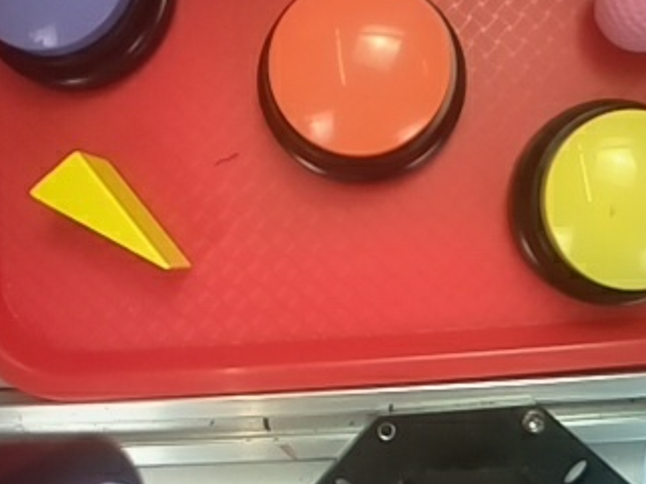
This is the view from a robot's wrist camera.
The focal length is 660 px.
<question>How far from the surface at <7, 39> is the surface at <189, 388>?</question>
<answer>Just about 7 inches.</answer>
<question>Quick one: depth of the surface at <251, 272>?</question>
<answer>About 12 inches from the camera.</answer>
<question>Camera-to-surface at <47, 199> range?</question>
<answer>11 inches.</answer>
